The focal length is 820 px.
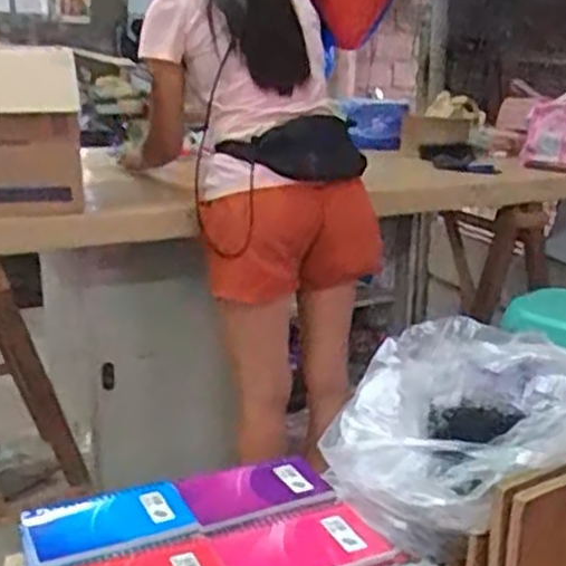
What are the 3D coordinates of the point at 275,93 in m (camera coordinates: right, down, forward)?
(-0.014, -0.362, 1.579)

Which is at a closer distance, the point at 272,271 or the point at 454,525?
the point at 454,525

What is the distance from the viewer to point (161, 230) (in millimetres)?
1662

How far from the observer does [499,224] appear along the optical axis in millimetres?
2423

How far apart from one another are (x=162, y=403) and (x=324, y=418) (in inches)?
21.41

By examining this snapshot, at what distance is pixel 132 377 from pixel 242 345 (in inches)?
14.52

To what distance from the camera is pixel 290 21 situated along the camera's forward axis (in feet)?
5.59

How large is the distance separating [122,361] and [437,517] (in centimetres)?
164.1

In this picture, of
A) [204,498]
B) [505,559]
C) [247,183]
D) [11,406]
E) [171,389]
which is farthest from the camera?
[11,406]

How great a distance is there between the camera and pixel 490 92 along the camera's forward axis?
8.248 ft

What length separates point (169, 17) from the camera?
5.260 feet

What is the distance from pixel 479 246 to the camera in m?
2.56

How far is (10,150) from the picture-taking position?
4.746 ft

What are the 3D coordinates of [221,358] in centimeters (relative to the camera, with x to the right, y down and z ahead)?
(-15.3, 19.1, 207.0)

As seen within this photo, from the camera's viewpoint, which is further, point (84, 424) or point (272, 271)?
point (84, 424)

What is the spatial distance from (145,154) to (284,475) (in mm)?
1158

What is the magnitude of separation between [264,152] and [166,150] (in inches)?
13.53

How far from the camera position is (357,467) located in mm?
726

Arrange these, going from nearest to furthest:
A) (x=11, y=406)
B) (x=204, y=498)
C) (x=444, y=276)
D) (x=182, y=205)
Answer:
(x=204, y=498) < (x=182, y=205) < (x=11, y=406) < (x=444, y=276)

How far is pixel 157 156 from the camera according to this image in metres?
1.80

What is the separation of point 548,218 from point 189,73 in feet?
3.79

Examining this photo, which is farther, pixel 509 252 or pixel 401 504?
pixel 509 252

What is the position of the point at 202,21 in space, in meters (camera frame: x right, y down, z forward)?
(-0.151, -0.492, 1.571)
